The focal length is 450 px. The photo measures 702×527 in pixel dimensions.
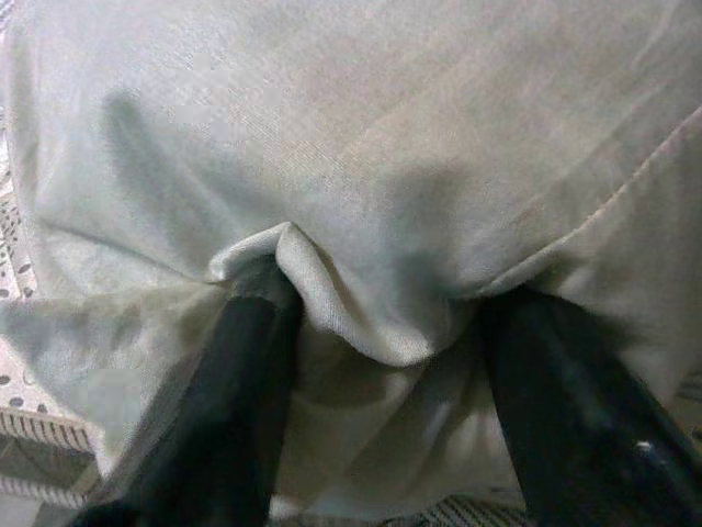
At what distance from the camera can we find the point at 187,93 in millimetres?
78

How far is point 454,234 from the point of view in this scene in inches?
2.56

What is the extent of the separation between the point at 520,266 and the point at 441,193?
0.65 inches

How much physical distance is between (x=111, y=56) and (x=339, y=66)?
0.055 metres

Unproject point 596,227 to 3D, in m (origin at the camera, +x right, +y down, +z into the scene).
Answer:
(0.036, -0.005, 0.066)

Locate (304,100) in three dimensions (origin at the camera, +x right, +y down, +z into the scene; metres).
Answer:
(-0.007, -0.025, 0.070)

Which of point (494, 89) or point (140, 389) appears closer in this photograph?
point (494, 89)

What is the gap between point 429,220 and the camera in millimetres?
64

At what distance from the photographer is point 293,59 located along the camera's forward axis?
0.071 meters

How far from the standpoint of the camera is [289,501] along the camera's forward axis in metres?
0.084

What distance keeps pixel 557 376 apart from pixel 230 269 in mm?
61

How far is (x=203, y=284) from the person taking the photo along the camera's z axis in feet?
0.321

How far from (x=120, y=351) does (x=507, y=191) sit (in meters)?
0.078

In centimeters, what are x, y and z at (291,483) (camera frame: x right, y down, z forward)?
(-1.1, 4.2, 8.4)

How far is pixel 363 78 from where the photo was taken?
6.9 cm

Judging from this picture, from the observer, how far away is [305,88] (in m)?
0.070

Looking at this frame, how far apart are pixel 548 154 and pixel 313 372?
2.09 inches

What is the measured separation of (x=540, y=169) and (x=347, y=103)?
30 mm

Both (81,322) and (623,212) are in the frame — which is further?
(81,322)

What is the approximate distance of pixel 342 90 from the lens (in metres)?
0.069
